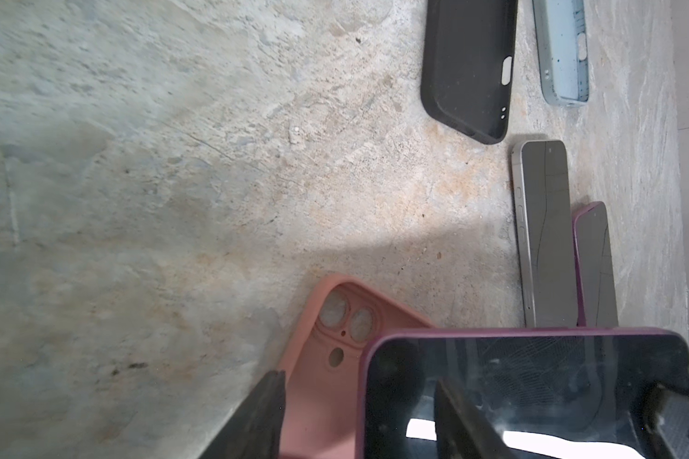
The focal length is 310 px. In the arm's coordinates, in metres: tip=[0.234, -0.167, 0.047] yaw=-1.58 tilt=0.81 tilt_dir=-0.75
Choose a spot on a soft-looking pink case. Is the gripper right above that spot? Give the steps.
Soft-looking pink case: pixel (318, 435)
Going straight down, the gripper lands at: (302, 353)
Gap right in the picture ≈ 0.009 m
Gap up in the picture ≈ -0.033 m
Picture right, in the arm's axes = (cos(yaw), sin(yaw)) = (cos(-1.58), sin(-1.58)) = (-0.009, -1.000)
Picture up, in the arm's axes = (-sin(yaw), cos(yaw)) = (1.000, -0.009)
Move = gap right · picture right + gap up · picture up = 0.009 · (-0.009, -1.000) + (-0.033) · (1.000, -0.009) = (-0.033, -0.009) m
New position = tip + move = (0.234, -0.167) + (-0.033, -0.009) = (0.201, -0.176) m
Distance to move = √((-0.033)² + (-0.009)²) = 0.034 m
Lined up (within 0.02 m)? 0.034 ≥ 0.02, so no
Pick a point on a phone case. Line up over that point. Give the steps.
Phone case: pixel (472, 9)
Going straight down, the gripper lands at: (302, 353)
Gap right in the picture ≈ 0.115 m
Gap up in the picture ≈ 0.184 m
Picture right, in the arm's axes = (cos(yaw), sin(yaw)) = (cos(-1.58), sin(-1.58)) = (-0.009, -1.000)
Picture up, in the arm's axes = (-sin(yaw), cos(yaw)) = (1.000, -0.009)
Move = gap right · picture right + gap up · picture up = 0.115 · (-0.009, -1.000) + 0.184 · (1.000, -0.009) = (0.183, -0.117) m
New position = tip + move = (0.234, -0.167) + (0.183, -0.117) = (0.417, -0.284) m
Distance to move = √(0.183² + (-0.117)²) = 0.217 m
Already lined up (within 0.02 m)? 0.217 ≥ 0.02, so no
